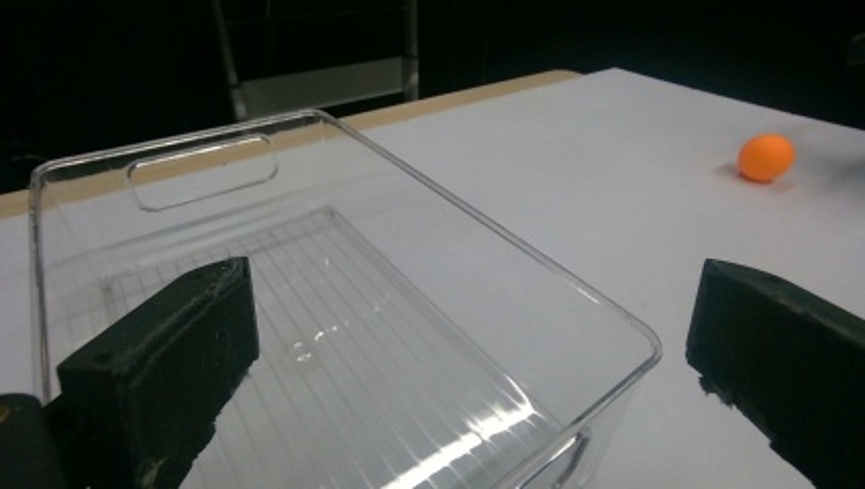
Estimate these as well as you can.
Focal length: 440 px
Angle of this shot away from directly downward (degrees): 54°
